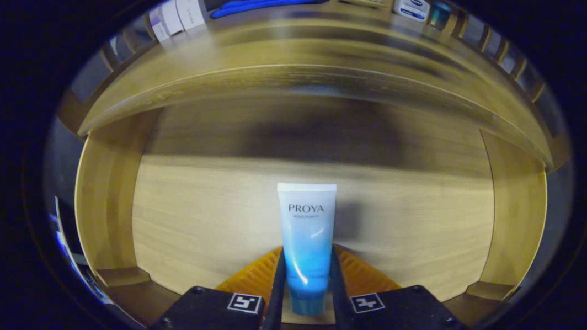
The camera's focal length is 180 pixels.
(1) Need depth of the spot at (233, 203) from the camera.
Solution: 0.149 metres
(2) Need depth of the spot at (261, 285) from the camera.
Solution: 0.077 metres
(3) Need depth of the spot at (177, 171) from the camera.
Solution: 0.164 metres
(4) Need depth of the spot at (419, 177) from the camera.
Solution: 0.139 metres
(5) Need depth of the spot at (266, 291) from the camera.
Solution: 0.070 metres
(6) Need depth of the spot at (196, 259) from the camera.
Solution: 0.132 metres
